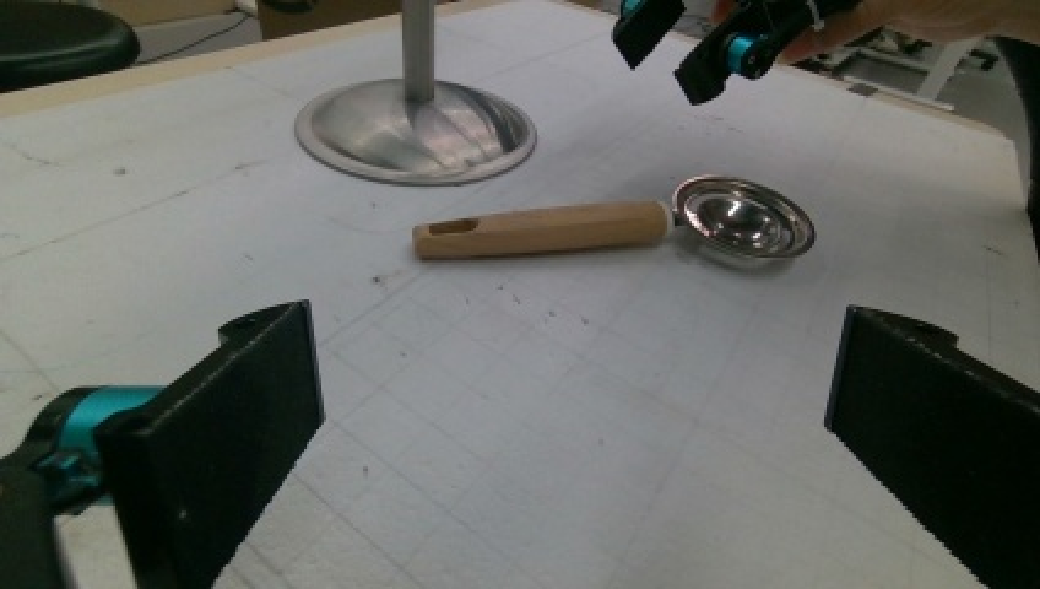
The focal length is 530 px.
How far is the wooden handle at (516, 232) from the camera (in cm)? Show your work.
Actual span ≈ 12.4 cm
Edges: (413, 241), (669, 219)
Span in the image = √((669 − 413)² + (241 − 219)²) = 257 px
Distance from the camera = focal length × actual span / span in the image = 530 × 12.4 / 257 = 25.6 cm
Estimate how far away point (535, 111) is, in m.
0.392
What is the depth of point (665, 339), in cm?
21.9
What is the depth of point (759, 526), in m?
0.161
